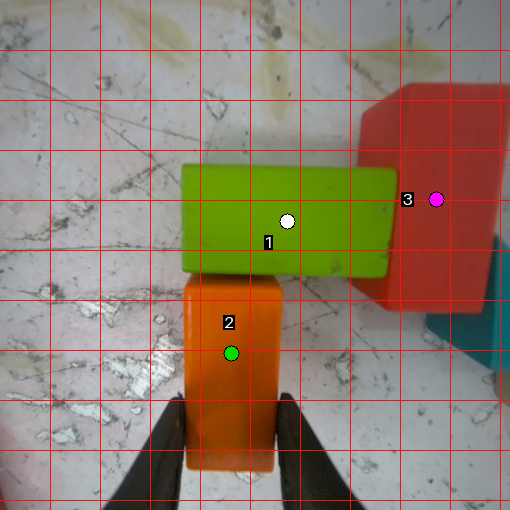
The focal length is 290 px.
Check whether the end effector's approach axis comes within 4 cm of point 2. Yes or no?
Yes
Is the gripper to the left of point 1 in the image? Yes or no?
Yes
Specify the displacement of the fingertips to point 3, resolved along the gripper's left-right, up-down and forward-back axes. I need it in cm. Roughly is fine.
Right: 6 cm / up: 6 cm / forward: 2 cm
